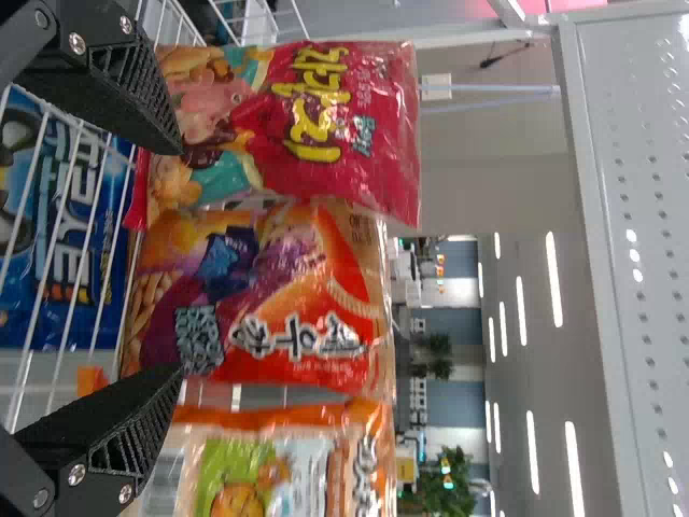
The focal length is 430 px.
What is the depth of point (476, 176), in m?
1.697
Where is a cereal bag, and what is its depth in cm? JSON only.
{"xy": [273, 295], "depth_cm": 28.9}
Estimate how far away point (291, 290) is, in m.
0.292
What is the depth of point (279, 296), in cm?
29.0
